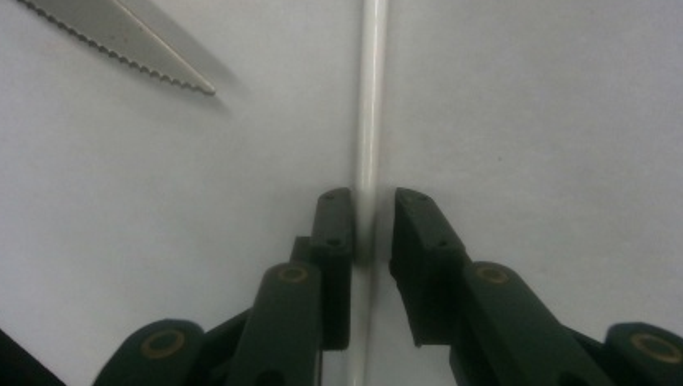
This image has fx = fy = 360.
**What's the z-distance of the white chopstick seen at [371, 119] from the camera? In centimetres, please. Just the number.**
10.6

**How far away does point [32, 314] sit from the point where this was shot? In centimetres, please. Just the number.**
11.9

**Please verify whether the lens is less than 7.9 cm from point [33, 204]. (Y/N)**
N.

